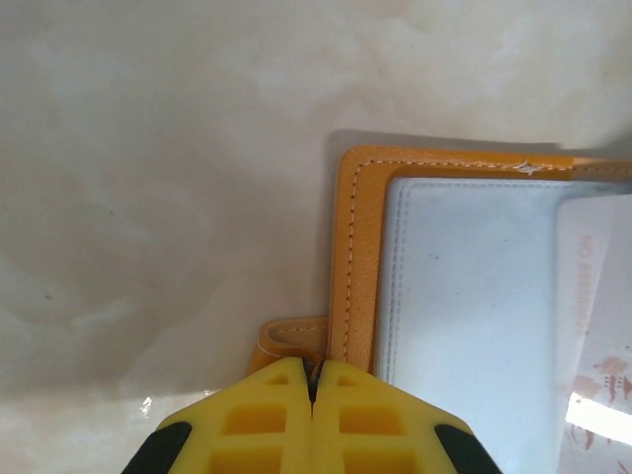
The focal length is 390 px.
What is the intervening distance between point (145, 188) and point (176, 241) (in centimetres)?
1.3

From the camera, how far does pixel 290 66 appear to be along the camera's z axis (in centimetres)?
8.2

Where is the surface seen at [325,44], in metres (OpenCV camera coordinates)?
(0.003, -0.042, 0.082)

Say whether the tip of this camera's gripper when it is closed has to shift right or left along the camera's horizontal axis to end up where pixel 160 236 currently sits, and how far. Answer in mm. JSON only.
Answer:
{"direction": "left", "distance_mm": 34}

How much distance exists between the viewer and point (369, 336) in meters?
0.097

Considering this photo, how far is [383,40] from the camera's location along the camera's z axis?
0.084 metres

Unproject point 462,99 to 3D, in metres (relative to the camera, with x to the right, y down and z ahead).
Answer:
(0.035, -0.033, 0.089)

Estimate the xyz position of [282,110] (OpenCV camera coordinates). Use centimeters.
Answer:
(-0.6, -2.8, 8.4)

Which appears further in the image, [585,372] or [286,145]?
[585,372]

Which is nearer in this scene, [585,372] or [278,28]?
[278,28]

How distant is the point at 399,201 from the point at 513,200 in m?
0.032

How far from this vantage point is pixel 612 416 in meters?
0.111

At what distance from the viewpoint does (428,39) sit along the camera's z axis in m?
0.085

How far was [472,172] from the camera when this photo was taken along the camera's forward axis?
9.3 cm

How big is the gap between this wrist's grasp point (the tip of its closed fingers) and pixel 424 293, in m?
0.035

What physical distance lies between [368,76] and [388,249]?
0.129 feet

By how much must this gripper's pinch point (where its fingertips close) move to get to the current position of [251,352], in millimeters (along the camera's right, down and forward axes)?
(-15, -6, 3)

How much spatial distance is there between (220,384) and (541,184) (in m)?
0.096

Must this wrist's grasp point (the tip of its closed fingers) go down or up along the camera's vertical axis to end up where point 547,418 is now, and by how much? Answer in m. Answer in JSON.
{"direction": "down", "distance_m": 0.020}

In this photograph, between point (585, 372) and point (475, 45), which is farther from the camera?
point (585, 372)

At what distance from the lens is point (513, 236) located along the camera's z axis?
0.328 feet

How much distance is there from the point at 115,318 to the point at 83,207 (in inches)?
1.03

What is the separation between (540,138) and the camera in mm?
94

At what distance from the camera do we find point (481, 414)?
0.366 feet
